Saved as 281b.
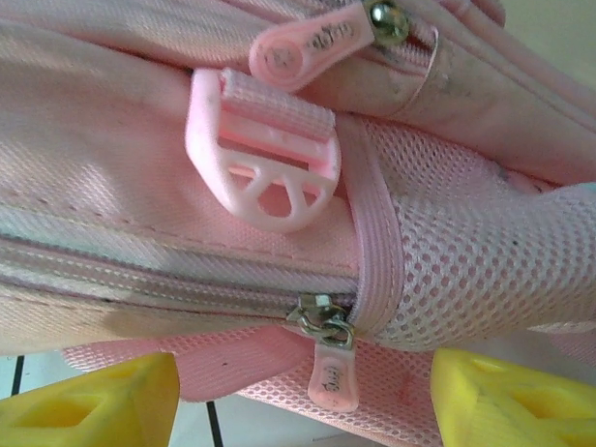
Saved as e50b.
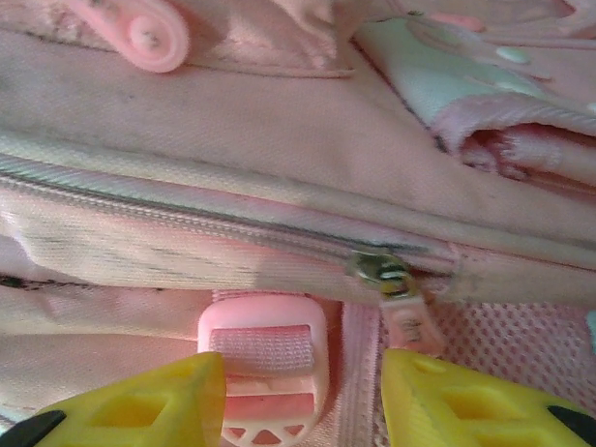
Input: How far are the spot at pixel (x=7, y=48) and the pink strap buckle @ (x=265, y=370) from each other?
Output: about 3.6in
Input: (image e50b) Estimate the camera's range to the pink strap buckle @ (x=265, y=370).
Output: about 3.6in
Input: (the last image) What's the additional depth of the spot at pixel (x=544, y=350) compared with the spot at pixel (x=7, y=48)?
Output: about 0.9in
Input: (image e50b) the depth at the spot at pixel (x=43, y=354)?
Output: about 4.0in
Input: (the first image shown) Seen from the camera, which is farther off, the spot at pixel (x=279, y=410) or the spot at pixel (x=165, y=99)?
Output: the spot at pixel (x=279, y=410)
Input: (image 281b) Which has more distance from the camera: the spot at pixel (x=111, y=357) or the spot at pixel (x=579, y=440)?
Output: the spot at pixel (x=111, y=357)
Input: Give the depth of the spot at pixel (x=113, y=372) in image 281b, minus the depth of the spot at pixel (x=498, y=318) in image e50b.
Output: -1.1in
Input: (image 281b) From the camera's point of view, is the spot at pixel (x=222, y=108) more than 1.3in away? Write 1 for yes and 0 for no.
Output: 1
